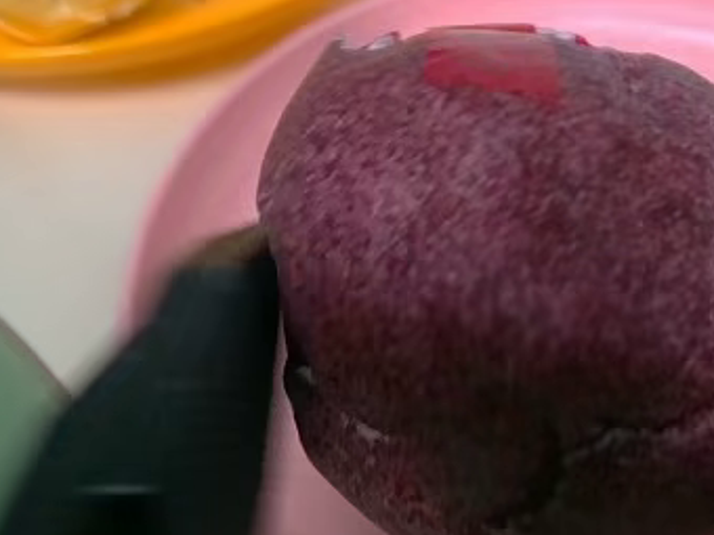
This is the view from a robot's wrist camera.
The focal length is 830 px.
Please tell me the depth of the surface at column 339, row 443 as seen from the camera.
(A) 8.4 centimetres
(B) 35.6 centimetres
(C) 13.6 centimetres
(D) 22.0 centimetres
A
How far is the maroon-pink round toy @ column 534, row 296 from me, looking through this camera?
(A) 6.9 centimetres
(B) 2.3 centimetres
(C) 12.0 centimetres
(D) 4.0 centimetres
A
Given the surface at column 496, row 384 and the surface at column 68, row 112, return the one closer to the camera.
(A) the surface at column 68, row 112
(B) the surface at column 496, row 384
B
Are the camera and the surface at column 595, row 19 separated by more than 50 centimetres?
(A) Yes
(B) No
B
